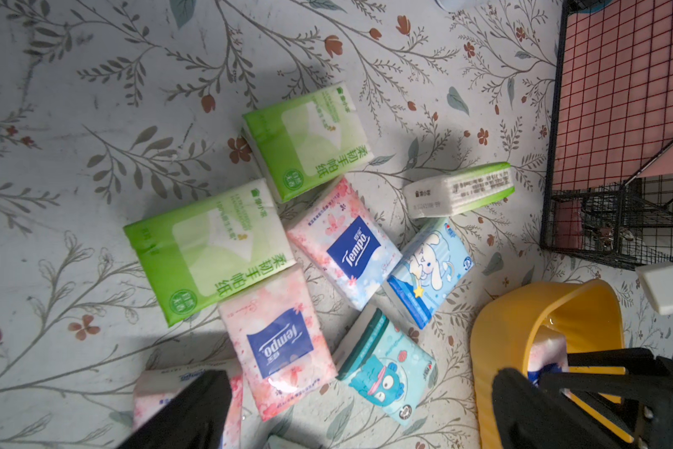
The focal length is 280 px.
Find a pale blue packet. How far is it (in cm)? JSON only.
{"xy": [383, 364], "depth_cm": 20.2}
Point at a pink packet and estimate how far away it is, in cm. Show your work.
Position in the image: (269, 317)
Opposite edges: (257, 283), (302, 397)
Size in pixels = √((302 − 257)² + (397 − 283)²) = 123 px
True size ≈ 7.2 cm
Distance = focal length × true size / size in pixels = 280 × 7.2 / 123 = 16.4 cm
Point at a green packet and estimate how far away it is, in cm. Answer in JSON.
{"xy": [215, 245], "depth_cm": 15.3}
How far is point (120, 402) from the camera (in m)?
0.16
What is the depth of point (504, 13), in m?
0.31
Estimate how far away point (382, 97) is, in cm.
23.6
